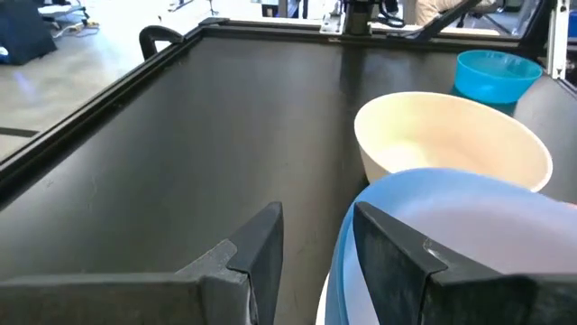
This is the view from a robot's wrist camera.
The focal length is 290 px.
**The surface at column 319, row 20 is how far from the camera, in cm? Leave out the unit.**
71.6

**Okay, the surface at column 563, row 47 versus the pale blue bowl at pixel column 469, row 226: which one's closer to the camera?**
pale blue bowl at pixel column 469, row 226

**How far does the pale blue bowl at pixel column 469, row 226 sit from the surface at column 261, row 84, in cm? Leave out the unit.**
40.6

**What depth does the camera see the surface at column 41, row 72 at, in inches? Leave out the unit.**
70.8

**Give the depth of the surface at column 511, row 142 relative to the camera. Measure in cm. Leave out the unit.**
28.3

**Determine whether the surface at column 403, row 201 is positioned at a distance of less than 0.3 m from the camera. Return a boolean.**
true

